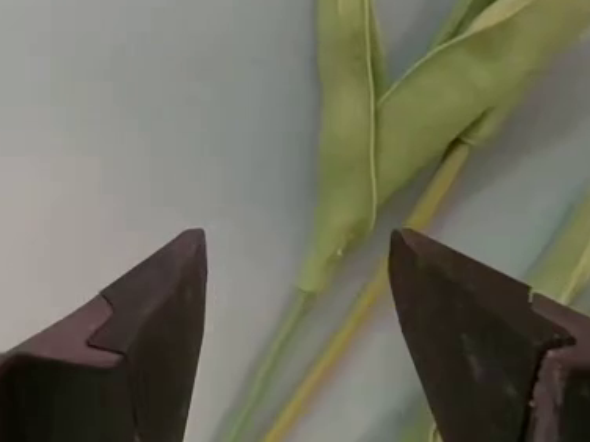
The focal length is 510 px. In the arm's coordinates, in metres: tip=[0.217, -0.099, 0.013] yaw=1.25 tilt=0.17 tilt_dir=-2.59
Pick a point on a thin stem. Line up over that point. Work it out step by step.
Thin stem: at (302, 303)
Going straight down, the gripper lands at: (314, 210)
Error right in the picture: about -0.002 m
Error up in the picture: about -0.028 m
Picture right, in the arm's axes = (cos(yaw), sin(yaw)) = (cos(1.25), sin(1.25)) = (0.315, 0.949)
Picture up, in the arm's axes = (-sin(yaw), cos(yaw)) = (-0.949, 0.315)
Move = error right * picture right + error up * picture up = -0.002 * (0.315, 0.949) + (-0.028) * (-0.949, 0.315) = (0.026, -0.011) m
New position = tip + move = (0.217, -0.099) + (0.026, -0.011) = (0.243, -0.110) m
Length of the move = sqrt(0.026^2 + (-0.011)^2) = 0.028 m
Lined up before moving (within 0.02 m)? 0.028 >= 0.02, so no
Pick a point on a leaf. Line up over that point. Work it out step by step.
Leaf: at (476, 69)
Going straight down, the gripper lands at: (314, 210)
Error right in the picture: about 0.036 m
Error up in the picture: about 0.037 m
Picture right, in the arm's axes = (cos(yaw), sin(yaw)) = (cos(1.25), sin(1.25)) = (0.315, 0.949)
Picture up, in the arm's axes = (-sin(yaw), cos(yaw)) = (-0.949, 0.315)
Move = error right * picture right + error up * picture up = 0.036 * (0.315, 0.949) + 0.037 * (-0.949, 0.315) = (-0.024, 0.046) m
New position = tip + move = (0.217, -0.099) + (-0.024, 0.046) = (0.193, -0.053) m
Length of the move = sqrt((-0.024)^2 + 0.046^2) = 0.052 m
Lined up before moving (within 0.02 m)? 0.052 >= 0.02, so no
